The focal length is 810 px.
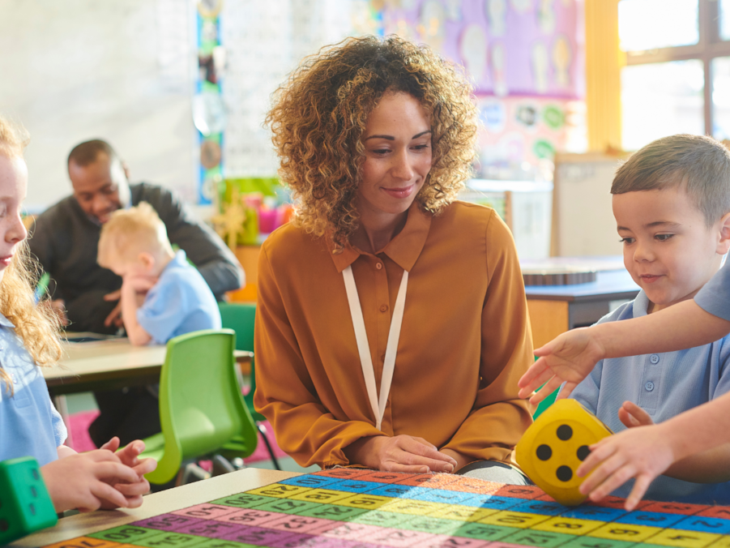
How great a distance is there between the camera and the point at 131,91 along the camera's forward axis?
5.84 m

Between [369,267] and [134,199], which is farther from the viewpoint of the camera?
[134,199]

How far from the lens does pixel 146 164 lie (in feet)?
19.3

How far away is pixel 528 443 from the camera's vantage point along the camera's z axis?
3.20ft

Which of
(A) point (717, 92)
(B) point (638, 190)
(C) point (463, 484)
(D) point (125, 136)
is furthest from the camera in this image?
(A) point (717, 92)

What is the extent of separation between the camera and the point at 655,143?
1.47 metres

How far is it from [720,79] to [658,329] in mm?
7505

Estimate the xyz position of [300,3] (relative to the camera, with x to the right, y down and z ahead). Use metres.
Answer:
(-0.55, -2.27, 6.77)

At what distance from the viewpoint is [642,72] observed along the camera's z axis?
821 cm

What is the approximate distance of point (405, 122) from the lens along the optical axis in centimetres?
154

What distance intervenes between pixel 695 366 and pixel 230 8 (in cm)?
572

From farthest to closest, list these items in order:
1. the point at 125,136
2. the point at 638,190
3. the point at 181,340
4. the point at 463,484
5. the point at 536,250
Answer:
the point at 125,136 → the point at 536,250 → the point at 181,340 → the point at 638,190 → the point at 463,484

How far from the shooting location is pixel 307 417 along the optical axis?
59.1 inches

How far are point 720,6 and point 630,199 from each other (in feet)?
23.8

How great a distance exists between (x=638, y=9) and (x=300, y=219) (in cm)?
754

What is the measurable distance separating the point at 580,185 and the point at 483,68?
3970 millimetres

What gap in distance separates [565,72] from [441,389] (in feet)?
25.9

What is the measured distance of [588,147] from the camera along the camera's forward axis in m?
8.56

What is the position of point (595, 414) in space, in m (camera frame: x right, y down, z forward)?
(0.41, 0.25, 1.45)

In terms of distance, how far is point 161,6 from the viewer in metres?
5.98

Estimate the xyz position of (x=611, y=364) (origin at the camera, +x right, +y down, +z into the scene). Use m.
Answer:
(0.43, 0.16, 1.44)

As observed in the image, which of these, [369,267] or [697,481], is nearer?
[697,481]

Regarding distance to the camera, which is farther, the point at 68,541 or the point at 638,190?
the point at 638,190
